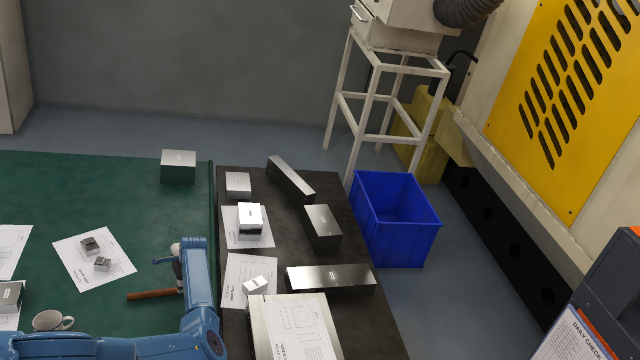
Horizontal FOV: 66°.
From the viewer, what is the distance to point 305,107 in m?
3.463

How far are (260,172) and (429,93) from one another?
1.233 metres

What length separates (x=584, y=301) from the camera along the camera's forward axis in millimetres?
1424

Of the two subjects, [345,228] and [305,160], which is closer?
[345,228]

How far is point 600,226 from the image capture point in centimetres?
172.3

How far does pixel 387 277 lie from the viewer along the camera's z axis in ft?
7.918

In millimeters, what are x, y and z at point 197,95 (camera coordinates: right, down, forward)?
(-815, -562, 3256)

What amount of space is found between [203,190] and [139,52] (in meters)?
1.194

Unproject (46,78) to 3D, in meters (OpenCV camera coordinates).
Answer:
(-1.679, -0.623, 3.003)

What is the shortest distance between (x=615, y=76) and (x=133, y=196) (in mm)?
1995

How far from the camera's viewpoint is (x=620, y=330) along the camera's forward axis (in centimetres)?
130.4

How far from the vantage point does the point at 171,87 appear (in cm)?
318.9

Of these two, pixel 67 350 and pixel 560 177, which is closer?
pixel 67 350

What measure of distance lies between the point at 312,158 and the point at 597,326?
2076 millimetres

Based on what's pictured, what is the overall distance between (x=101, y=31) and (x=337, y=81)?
1441 mm

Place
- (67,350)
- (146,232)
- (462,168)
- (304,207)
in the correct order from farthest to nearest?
(462,168)
(304,207)
(146,232)
(67,350)

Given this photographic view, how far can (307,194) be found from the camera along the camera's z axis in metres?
2.355

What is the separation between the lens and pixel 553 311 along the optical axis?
87.26 inches

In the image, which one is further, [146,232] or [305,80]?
[305,80]

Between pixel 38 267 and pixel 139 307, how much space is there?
1.374 ft

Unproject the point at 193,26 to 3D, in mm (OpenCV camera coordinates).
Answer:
(-773, -938, 2990)

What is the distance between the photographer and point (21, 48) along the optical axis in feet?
9.163

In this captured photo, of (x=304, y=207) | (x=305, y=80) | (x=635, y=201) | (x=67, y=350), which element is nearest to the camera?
(x=67, y=350)
